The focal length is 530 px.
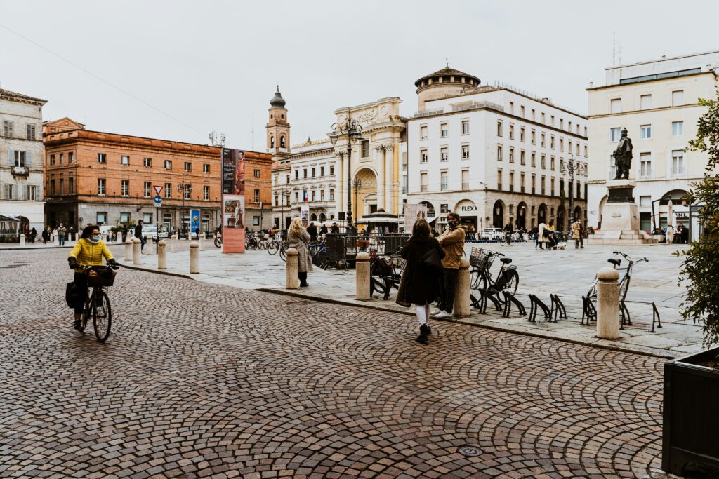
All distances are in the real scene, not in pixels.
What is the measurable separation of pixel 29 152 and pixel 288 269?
170 ft

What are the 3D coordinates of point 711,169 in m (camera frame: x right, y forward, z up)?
(2.48, 3.75, 0.49)

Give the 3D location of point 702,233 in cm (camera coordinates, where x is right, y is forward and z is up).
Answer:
(238, 370, 4)

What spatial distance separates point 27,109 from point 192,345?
185 feet

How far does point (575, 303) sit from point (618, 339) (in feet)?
10.4

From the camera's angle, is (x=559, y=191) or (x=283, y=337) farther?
(x=559, y=191)

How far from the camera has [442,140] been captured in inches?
2559

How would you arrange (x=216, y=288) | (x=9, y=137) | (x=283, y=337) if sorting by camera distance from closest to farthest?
(x=283, y=337) < (x=216, y=288) < (x=9, y=137)

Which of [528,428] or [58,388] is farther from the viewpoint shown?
[58,388]

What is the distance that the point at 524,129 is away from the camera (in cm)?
6669

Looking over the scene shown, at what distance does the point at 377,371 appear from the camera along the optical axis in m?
5.81

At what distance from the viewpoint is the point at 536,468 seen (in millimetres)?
3518

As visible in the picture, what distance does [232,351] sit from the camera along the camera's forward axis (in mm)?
6625

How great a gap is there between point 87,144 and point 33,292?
55.4 metres

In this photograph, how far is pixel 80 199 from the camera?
197 ft

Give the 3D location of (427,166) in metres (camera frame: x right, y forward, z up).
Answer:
(8.48, 66.56, 9.14)

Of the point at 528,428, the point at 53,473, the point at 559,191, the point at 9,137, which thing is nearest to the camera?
the point at 53,473

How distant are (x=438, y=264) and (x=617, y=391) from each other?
300 cm

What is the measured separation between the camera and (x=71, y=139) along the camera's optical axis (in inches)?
2394

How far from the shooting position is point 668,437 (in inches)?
126

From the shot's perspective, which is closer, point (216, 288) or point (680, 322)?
point (680, 322)

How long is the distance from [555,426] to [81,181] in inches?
2588

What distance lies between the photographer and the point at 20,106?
51750 millimetres
